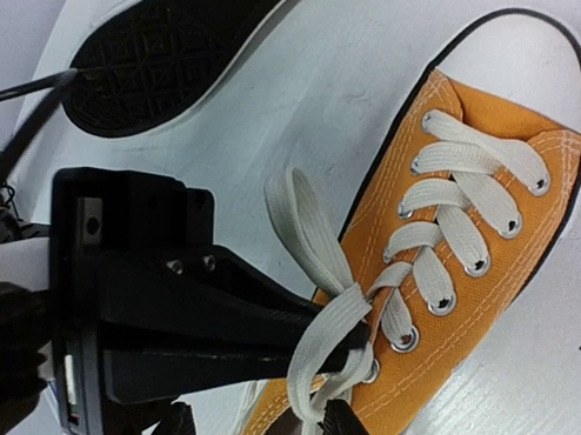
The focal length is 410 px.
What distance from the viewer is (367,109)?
0.661 feet

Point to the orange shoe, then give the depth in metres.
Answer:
[480,235], 0.119 metres

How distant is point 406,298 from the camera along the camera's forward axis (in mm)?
125

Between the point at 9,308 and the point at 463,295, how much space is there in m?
0.130

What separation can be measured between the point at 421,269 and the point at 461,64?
3.09 inches

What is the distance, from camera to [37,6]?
448mm

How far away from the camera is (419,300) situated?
124mm

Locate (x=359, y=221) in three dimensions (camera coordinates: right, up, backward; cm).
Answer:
(2.8, -0.2, -16.2)

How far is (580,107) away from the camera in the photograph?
0.111 meters

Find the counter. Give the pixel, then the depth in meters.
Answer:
[562, 401], 0.137 meters

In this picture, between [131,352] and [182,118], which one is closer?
[131,352]

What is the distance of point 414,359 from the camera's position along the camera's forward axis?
123 millimetres

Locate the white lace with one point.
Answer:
(321, 319)

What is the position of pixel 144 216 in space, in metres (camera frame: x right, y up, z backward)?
(-0.054, 0.000, -0.142)

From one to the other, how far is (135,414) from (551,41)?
19.7 cm

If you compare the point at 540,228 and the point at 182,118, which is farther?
the point at 182,118

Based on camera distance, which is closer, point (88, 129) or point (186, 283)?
point (186, 283)

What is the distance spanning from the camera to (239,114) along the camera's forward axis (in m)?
0.252

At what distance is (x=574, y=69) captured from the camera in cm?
11.0
